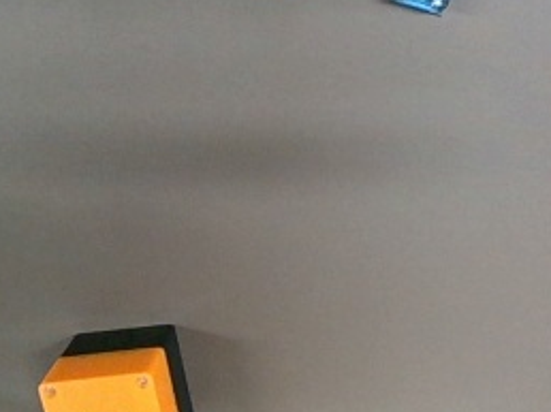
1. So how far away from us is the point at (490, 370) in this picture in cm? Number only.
58.6
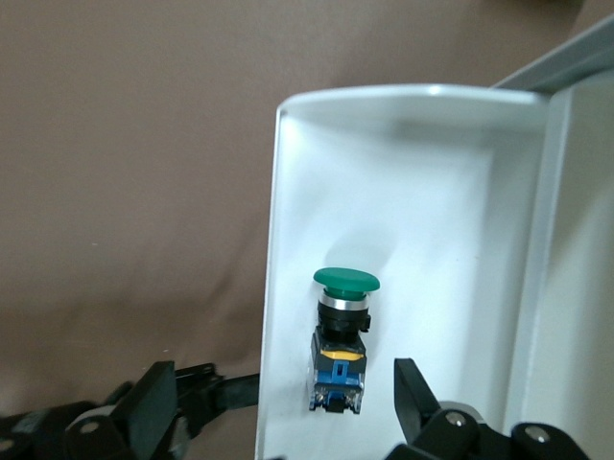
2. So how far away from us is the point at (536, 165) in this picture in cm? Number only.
22.6
